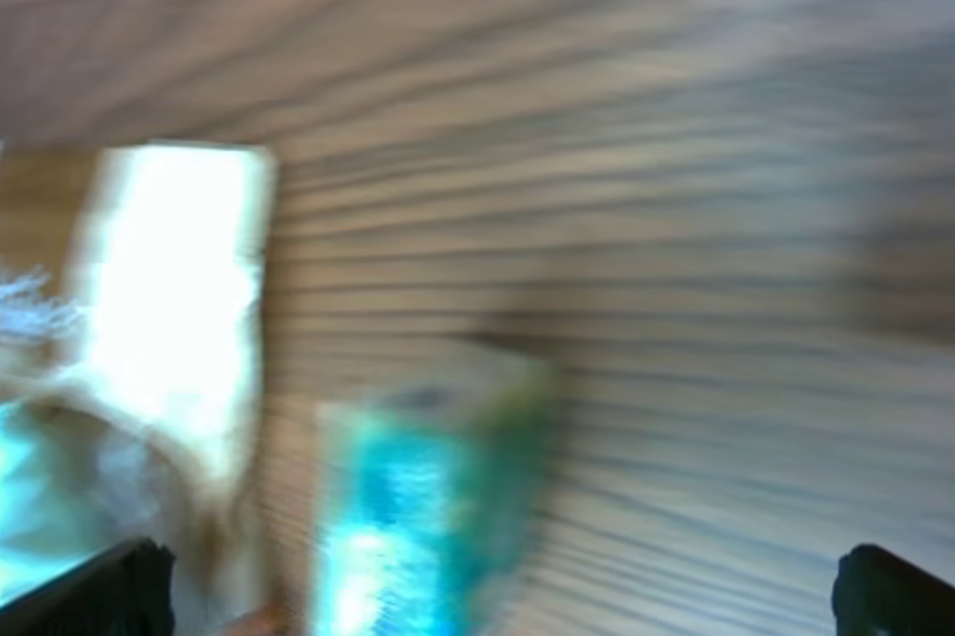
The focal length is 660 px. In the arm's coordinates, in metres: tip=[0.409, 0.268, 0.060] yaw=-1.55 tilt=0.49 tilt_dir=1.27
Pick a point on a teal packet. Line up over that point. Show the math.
Teal packet: at (437, 445)
Going straight down, the gripper lands at: (650, 416)
Gap right in the picture ≈ -0.025 m
Gap up in the picture ≈ 0.008 m (as if seen from straight overhead; perspective puts the point's pixel below the landing spot)
Picture right, in the arm's axes = (cos(yaw), sin(yaw)) = (cos(-1.55), sin(-1.55)) = (0.021, -1.000)
Picture up, in the arm's axes = (-sin(yaw), cos(yaw)) = (1.000, 0.021)
Move = gap right × picture right + gap up × picture up = -0.025 × (0.021, -1.000) + 0.008 × (1.000, 0.021) = (0.007, 0.025) m
Target = tip + move = (0.409, 0.268) + (0.007, 0.025) = (0.416, 0.293) m
Length of the move = √(0.007² + 0.025²) = 0.026 m
Lined up already (within 0.02 m)? 0.026 ≥ 0.02, so no
